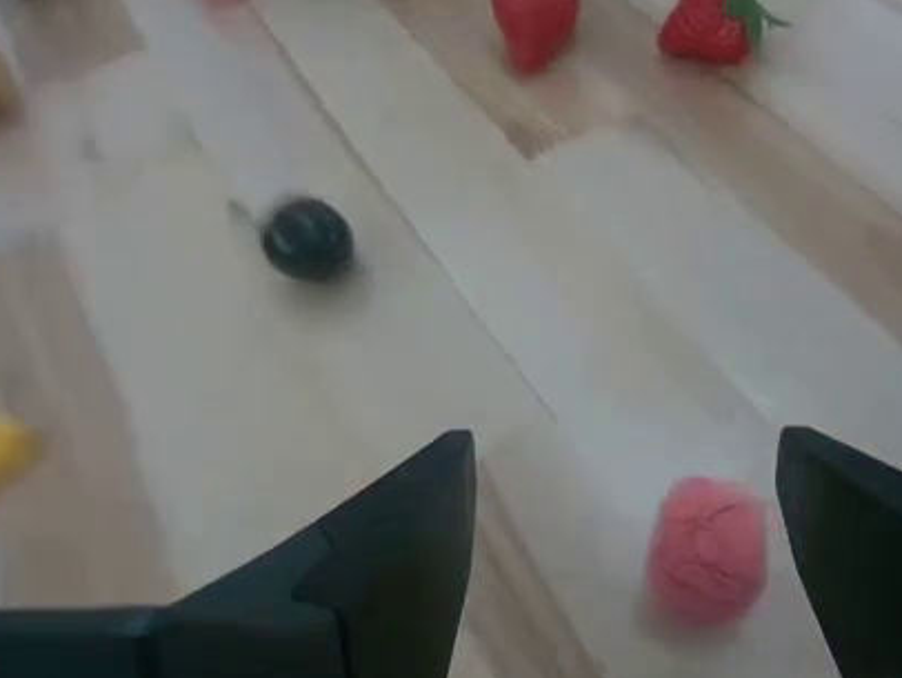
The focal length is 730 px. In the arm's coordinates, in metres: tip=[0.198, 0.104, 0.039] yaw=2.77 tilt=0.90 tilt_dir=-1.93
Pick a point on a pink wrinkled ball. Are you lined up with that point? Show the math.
Pink wrinkled ball: at (707, 539)
Where the gripper would land if it went straight down: (612, 562)
Error right in the image ≈ 0.018 m
Error up in the image ≈ -0.002 m
Image right, in the arm's axes = (cos(yaw), sin(yaw)) = (cos(2.77), sin(2.77)) = (-0.932, 0.363)
Image up, in the arm's axes = (-sin(yaw), cos(yaw)) = (-0.363, -0.932)
Move = error right × image right + error up × image up = 0.018 × (-0.932, 0.363) + (-0.002) × (-0.363, -0.932) = (-0.016, 0.008) m
Target = tip + move = (0.198, 0.104) + (-0.016, 0.008) = (0.182, 0.112) m
Length of the move = √((-0.016)² + 0.008²) = 0.018 m
Lined up (within 0.02 m)? 0.018 < 0.02, so yes
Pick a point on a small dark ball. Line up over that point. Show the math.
Small dark ball: at (307, 245)
Where the gripper would land if it went straight down: (612, 562)
Error right in the image ≈ -0.082 m
Error up in the image ≈ 0.083 m
Image right, in the arm's axes = (cos(yaw), sin(yaw)) = (cos(2.77), sin(2.77)) = (-0.932, 0.363)
Image up, in the arm's axes = (-sin(yaw), cos(yaw)) = (-0.363, -0.932)
Move = error right × image right + error up × image up = -0.082 × (-0.932, 0.363) + 0.083 × (-0.363, -0.932) = (0.046, -0.107) m
Target = tip + move = (0.198, 0.104) + (0.046, -0.107) = (0.244, -0.003) m
Length of the move = √(0.046² + (-0.107)²) = 0.116 m
Lined up already (within 0.02 m)? 0.116 ≥ 0.02, so no
